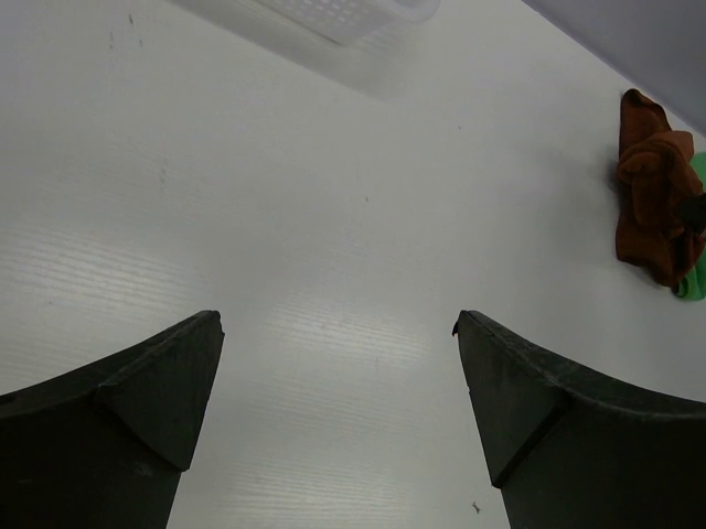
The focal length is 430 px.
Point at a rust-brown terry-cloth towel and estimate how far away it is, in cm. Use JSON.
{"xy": [658, 176], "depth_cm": 55.0}
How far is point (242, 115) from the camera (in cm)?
37.1
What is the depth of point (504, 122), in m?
0.518
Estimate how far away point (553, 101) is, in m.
0.567
